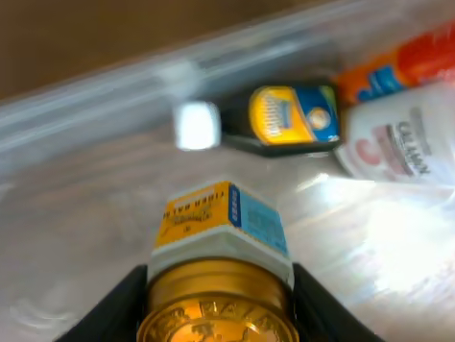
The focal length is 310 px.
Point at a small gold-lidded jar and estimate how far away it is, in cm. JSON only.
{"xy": [219, 302], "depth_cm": 6.6}
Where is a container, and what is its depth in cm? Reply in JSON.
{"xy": [46, 179], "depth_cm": 20.4}
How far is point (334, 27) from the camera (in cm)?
24.4
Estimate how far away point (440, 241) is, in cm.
26.9
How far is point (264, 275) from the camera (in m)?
0.076
